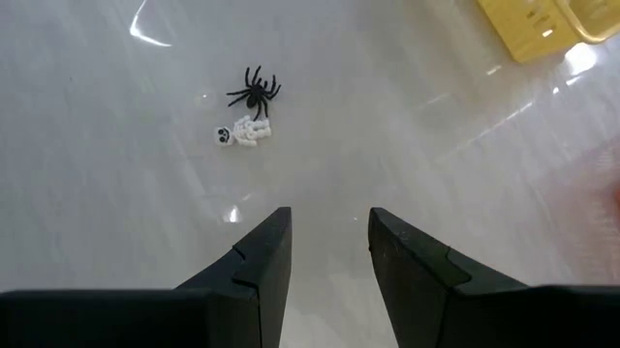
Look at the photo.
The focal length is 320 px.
Can you measure the black spider at (254, 92) to the white skeleton at (242, 132)? Roughly is fine.
Roughly 3 cm
How far does the white skeleton at (242, 132) lie from the point of view of this shot? Roughly is fine.
Roughly 19 cm
How far from the camera would you say point (451, 315) is? Roughly is fine.
Roughly 6 cm
